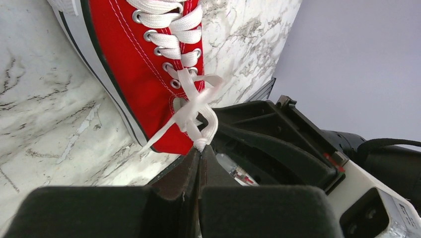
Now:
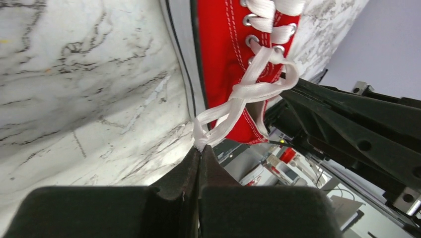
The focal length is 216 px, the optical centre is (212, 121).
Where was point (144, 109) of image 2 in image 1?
[78, 137]
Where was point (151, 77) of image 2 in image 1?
[78, 108]
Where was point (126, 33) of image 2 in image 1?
[42, 74]
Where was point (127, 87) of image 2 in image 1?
[53, 119]
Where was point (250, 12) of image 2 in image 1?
[156, 45]
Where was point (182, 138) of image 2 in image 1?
[130, 159]
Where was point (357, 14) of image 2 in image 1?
[288, 28]
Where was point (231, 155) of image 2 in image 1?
hidden
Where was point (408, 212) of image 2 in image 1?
hidden
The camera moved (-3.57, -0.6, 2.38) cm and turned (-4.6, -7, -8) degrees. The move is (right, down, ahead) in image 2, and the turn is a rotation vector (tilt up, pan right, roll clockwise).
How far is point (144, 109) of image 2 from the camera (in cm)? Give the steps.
Same point in image 1: (78, 137)
Lens distortion: small
With the camera's turn undone = (78, 137) rotated by (4.6, 7, 8) degrees = (112, 103)
Shift in x = 112 - 144 = -32 px
Pixels from centre = 112 - 212 = -100 px
Depth = (focal length · move right - pixels from centre · move ahead) / shift = (216 · (-3.57) - (-100) · 2.38) / (-32) = (-771.12 - (-238)) / (-32) = -533.12 / (-32) = 16.7 cm
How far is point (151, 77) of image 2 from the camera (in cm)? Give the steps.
Same point in image 1: (78, 108)
Lens distortion: small
With the camera's turn undone = (78, 108) rotated by (4.6, 7, 8) degrees = (115, 76)
Shift in x = 115 - 151 = -36 px
Pixels from centre = 115 - 212 = -97 px
Depth = (focal length · move right - pixels from centre · move ahead) / shift = (216 · (-3.57) - (-97) · 2.38) / (-36) = (-771.12 - (-230.86)) / (-36) = -540.26 / (-36) = 15.0 cm
